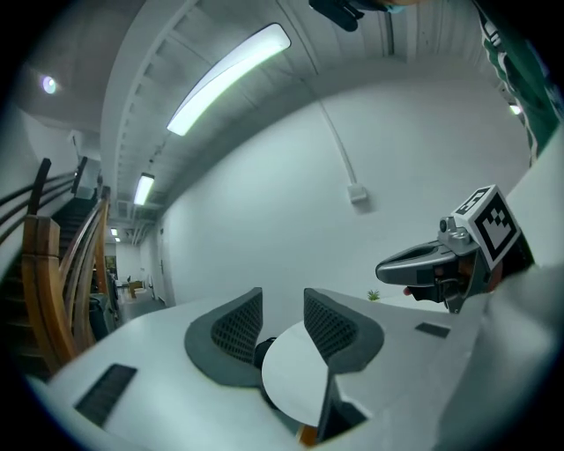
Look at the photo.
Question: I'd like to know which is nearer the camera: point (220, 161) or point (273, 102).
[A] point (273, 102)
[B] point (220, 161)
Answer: A

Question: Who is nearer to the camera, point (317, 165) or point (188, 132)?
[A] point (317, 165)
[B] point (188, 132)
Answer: A

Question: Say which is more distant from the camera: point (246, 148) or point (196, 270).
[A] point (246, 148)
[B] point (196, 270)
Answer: B

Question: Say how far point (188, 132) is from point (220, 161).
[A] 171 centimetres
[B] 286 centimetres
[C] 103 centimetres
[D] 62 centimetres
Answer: D

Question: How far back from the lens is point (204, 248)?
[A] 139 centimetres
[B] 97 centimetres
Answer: A

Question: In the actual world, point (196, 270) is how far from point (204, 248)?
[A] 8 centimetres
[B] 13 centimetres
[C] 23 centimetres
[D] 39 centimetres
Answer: D

